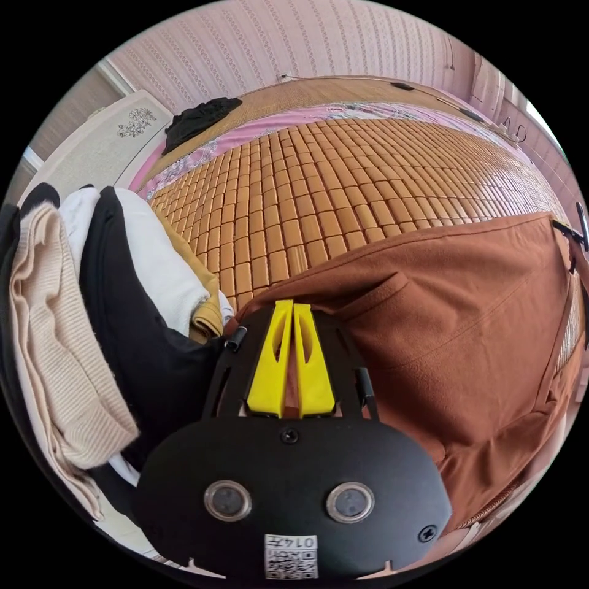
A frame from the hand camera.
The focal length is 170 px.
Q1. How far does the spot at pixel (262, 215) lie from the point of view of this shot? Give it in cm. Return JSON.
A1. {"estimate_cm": 24.6}

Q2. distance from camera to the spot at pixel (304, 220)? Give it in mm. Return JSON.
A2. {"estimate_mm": 226}

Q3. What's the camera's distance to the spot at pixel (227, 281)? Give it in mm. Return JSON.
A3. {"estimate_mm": 228}

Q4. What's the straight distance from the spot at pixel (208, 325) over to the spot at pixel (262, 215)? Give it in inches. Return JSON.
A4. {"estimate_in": 7.3}

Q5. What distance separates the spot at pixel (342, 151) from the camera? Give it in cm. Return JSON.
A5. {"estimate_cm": 25.4}

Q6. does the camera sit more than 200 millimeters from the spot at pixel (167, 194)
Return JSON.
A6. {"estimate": true}

